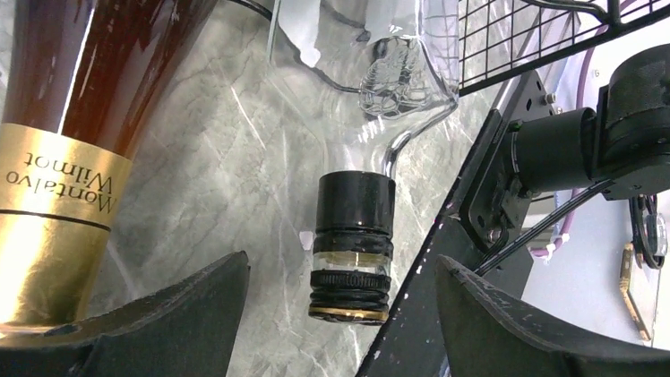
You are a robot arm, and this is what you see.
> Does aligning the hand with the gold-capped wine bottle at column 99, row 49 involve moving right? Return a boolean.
False
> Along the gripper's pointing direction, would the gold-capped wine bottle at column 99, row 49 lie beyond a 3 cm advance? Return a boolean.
False
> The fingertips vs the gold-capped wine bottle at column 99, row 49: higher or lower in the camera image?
Lower
